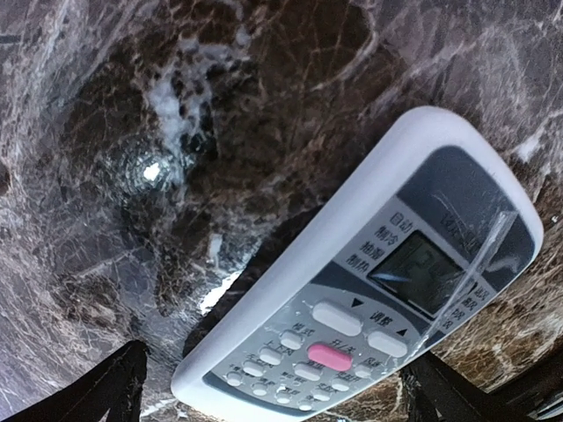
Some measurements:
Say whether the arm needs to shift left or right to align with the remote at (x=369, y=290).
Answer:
right
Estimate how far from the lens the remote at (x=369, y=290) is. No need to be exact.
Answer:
roughly 0.07 meters
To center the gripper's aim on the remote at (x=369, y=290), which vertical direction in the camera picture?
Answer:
up
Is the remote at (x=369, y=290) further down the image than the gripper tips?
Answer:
no
